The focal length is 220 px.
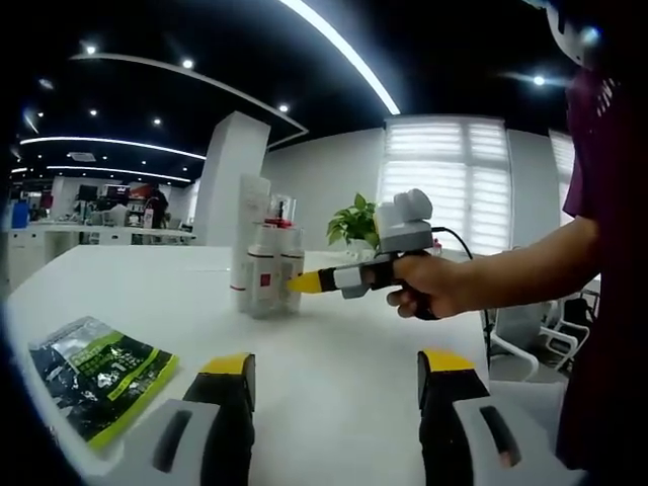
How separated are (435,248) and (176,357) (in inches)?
44.05

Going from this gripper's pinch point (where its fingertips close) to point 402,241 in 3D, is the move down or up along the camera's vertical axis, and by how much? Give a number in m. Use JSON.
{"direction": "up", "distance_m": 0.067}

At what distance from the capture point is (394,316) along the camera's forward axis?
33.1 centimetres

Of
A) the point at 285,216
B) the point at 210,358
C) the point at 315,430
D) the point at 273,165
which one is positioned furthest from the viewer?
the point at 273,165

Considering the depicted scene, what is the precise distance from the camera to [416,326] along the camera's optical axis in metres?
0.29

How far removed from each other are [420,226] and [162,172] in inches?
245.23

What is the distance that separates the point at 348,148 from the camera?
2818mm

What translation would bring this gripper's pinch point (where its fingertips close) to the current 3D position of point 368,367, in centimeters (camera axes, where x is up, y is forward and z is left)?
(-5.2, 5.3, -3.5)

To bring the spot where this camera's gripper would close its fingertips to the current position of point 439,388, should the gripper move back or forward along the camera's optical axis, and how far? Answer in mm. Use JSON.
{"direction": "back", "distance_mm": 55}

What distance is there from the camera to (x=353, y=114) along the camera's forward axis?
2.62 metres

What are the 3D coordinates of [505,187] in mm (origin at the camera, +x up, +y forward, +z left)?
(776, 1751, -1960)

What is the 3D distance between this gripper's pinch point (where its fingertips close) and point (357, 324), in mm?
169

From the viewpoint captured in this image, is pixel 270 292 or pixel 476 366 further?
pixel 270 292

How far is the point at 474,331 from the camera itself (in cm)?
26.9

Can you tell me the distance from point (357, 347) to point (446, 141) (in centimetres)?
278.1

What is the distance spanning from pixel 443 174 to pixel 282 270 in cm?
251.8

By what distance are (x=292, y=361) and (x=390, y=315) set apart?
206mm

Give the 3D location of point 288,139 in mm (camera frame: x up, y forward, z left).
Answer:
(2066, 3329, 795)

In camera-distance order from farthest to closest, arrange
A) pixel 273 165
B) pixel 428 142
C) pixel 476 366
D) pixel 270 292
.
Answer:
pixel 273 165, pixel 428 142, pixel 270 292, pixel 476 366

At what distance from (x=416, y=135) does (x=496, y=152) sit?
106.7 cm

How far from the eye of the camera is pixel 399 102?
2148mm

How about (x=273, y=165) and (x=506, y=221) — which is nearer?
(x=506, y=221)

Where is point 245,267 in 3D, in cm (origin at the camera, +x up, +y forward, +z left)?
(-1.5, 25.4, 11.0)

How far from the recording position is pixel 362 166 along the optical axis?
2.69 m

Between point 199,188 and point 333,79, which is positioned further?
point 199,188

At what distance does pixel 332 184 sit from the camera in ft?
9.61

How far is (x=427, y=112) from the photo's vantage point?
2.20 m
